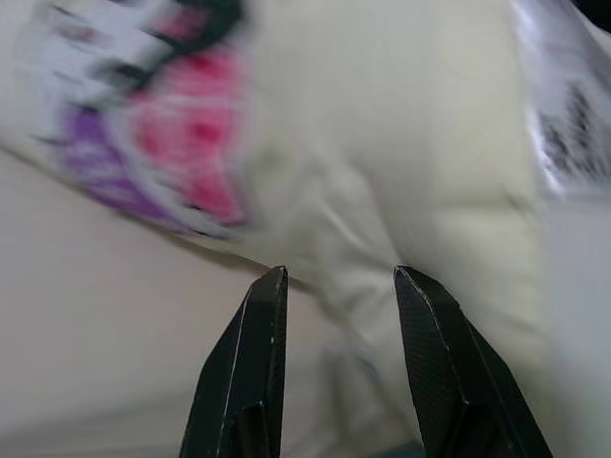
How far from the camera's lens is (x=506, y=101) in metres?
0.095

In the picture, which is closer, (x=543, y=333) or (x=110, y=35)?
(x=543, y=333)

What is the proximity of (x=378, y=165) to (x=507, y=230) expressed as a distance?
0.037 m

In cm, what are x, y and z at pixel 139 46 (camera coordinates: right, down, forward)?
(-9.1, -10.0, 22.2)

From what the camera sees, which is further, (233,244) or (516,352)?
(233,244)

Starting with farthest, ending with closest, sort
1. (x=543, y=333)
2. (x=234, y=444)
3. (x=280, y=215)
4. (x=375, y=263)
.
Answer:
1. (x=280, y=215)
2. (x=375, y=263)
3. (x=543, y=333)
4. (x=234, y=444)

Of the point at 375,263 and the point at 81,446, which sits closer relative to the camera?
the point at 375,263

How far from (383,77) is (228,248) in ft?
0.431

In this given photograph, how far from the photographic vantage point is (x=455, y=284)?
9.7 cm

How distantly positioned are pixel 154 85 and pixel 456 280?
0.572 feet

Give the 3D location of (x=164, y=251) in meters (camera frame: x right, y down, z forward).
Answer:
(-0.086, 0.014, 0.249)

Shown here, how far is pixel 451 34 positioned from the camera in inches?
3.99

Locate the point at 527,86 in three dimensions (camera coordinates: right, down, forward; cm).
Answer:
(5.3, -3.4, 9.6)

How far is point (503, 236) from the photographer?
0.091 metres

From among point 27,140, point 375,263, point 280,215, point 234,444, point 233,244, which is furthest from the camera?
point 27,140

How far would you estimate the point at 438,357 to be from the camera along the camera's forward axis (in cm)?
8.1

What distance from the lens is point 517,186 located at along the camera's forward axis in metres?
0.091

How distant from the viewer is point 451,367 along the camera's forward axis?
0.245 feet

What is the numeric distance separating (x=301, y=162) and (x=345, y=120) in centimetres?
3.0

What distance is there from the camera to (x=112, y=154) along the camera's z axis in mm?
217

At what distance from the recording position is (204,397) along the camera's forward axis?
0.070 meters

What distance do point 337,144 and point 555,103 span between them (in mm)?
57

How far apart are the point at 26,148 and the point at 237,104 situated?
0.204m
